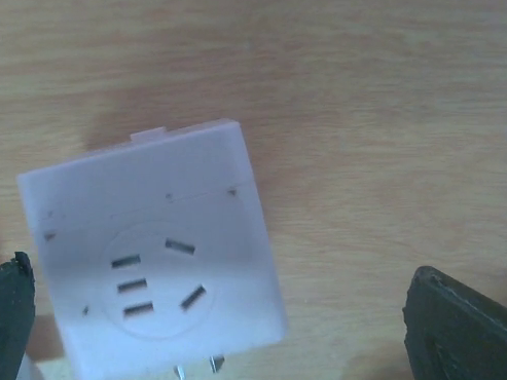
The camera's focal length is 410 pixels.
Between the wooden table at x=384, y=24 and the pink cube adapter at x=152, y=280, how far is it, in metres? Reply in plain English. Straight-line distance, the pink cube adapter at x=152, y=280 to the wooden table at x=384, y=24: 0.129 metres.
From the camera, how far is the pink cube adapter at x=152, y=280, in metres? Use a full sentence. In this image, the depth of the pink cube adapter at x=152, y=280 is roughly 0.103 metres.
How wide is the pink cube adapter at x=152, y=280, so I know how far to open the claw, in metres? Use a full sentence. To grasp the pink cube adapter at x=152, y=280, the gripper must open about 0.057 metres.
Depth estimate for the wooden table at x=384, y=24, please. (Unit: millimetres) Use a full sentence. Measured from the camera, the wooden table at x=384, y=24 is 159 millimetres away.
